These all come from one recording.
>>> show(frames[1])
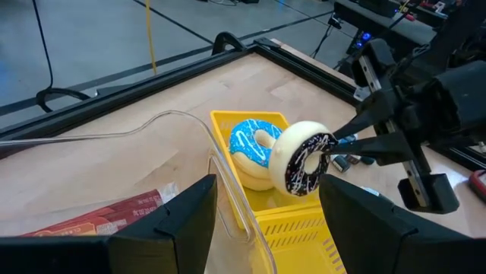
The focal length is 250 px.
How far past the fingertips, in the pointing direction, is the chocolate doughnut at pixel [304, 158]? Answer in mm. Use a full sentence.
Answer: The chocolate doughnut at pixel [304, 158] lies ahead of the gripper tips, along the gripper axis, by 110 millimeters.
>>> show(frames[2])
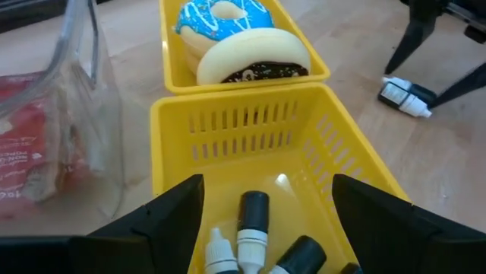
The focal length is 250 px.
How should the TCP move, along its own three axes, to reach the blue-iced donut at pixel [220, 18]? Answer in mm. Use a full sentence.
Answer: The fingertips will meet the blue-iced donut at pixel [220, 18] after a gripper-frame move of 30 millimeters left, 79 millimeters up and 121 millimeters forward.
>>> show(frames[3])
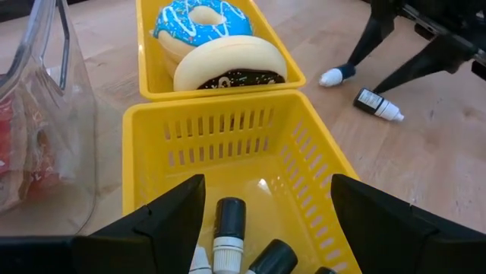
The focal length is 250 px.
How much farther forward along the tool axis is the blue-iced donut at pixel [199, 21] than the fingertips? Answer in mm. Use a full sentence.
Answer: The forward offset of the blue-iced donut at pixel [199, 21] from the gripper's fingertips along the tool axis is 129 millimeters.
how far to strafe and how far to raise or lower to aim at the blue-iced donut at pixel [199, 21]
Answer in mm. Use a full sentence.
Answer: In its own frame, the gripper should go toward the blue-iced donut at pixel [199, 21] by 49 millimeters left and 78 millimeters up.
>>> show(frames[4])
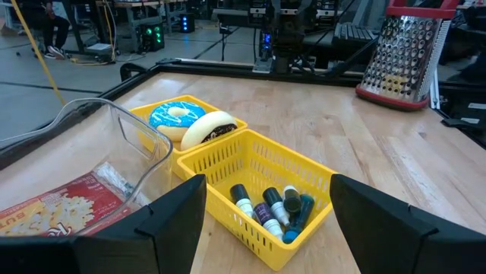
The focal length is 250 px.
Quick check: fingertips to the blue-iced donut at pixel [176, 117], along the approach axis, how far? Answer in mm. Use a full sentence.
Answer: For the fingertips to be even with the blue-iced donut at pixel [176, 117], the arm must advance 232 millimeters.
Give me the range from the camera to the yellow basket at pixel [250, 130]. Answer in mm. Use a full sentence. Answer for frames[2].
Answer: The camera is separated from the yellow basket at pixel [250, 130] by 171 millimeters.
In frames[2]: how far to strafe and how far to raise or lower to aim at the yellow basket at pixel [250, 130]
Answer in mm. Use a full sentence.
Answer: The lateral and vertical move bringing the gripper in line with the yellow basket at pixel [250, 130] is 6 millimeters left and 3 millimeters up.
